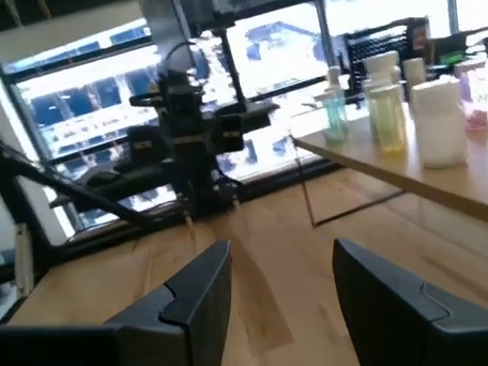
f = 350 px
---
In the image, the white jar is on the right.
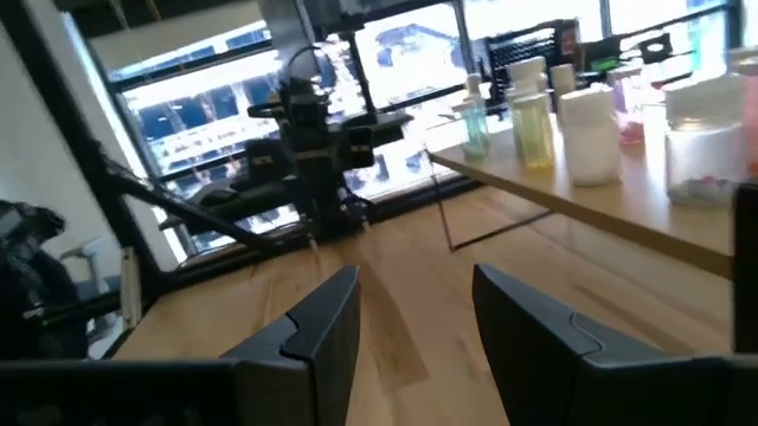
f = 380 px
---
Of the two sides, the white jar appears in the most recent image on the right.
